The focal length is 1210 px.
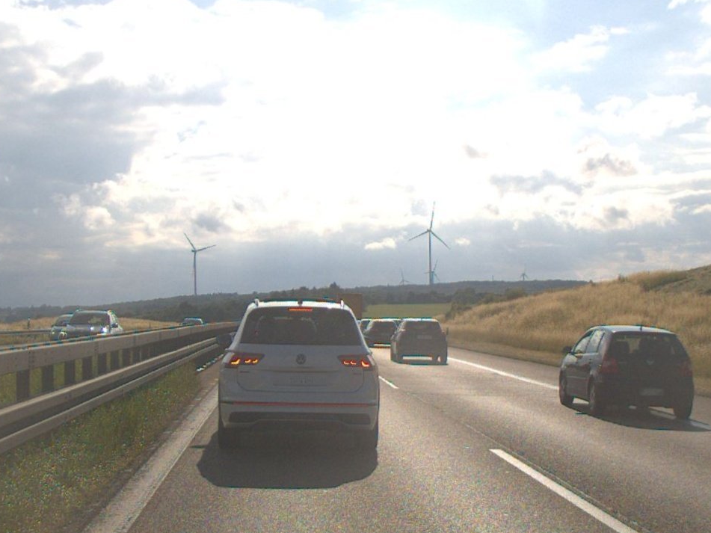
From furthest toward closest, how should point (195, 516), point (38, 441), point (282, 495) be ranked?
1. point (38, 441)
2. point (282, 495)
3. point (195, 516)

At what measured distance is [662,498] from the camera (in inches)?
413

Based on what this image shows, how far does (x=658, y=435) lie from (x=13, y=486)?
1047 centimetres

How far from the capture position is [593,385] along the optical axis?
20.3m

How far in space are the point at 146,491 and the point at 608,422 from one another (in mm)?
9835

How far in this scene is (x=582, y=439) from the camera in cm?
1566

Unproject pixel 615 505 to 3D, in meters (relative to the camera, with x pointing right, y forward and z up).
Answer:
(2.14, 9.98, -1.87)

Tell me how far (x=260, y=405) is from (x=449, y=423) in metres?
5.49

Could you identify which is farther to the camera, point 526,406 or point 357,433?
point 526,406

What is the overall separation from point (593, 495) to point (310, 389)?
135 inches

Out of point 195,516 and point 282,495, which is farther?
point 282,495

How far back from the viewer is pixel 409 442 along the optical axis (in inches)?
577

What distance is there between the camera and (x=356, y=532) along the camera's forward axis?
8462 mm

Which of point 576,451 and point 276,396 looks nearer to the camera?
point 276,396

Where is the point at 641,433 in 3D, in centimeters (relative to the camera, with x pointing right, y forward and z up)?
(395, 1677, -219)

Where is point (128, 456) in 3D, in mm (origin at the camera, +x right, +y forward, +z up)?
(-2403, 12626, -1915)

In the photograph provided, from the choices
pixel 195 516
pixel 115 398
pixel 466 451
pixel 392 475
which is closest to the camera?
pixel 195 516

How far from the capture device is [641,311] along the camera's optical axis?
244ft

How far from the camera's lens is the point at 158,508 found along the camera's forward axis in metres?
9.46

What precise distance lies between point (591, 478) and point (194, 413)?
8.45 meters

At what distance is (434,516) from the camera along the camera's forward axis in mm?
9268

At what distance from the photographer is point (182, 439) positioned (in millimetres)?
14616

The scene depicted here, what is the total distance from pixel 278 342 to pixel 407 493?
2882 mm
